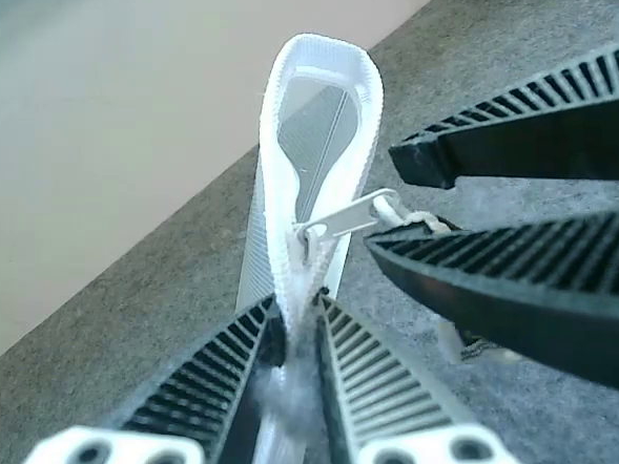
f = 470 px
Query: Which one's further back, the spot at pixel (55,131) or the spot at pixel (454,41)?
Result: the spot at pixel (454,41)
Query: ok so the spot at pixel (183,37) and the spot at pixel (295,374), which one is further away from the camera in this shot
Result: the spot at pixel (183,37)
Query: Which object lies further away from the lens, the spot at pixel (118,78) or the spot at pixel (217,341)?
Result: the spot at pixel (118,78)
Query: depth from camera for the spot at pixel (73,28)
Result: 14.8in
Query: Give me the direct distance from the spot at pixel (295,374) to the spot at pixel (118,78).
Result: 14.5in
